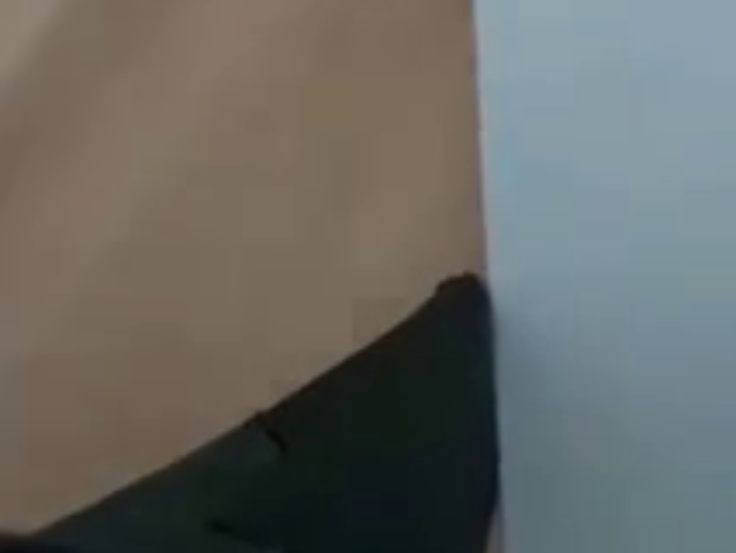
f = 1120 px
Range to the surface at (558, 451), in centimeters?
10.7 cm
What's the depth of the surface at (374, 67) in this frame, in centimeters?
12.4 cm
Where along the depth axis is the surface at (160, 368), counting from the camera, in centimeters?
12.3 cm
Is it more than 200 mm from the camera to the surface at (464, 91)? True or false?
False
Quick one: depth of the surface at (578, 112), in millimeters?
108 mm
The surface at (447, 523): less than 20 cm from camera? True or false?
True
